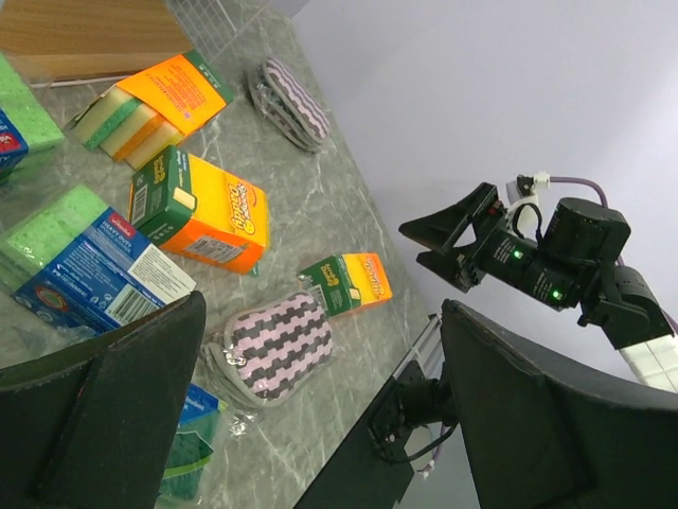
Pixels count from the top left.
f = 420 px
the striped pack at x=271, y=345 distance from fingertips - 26 cm.
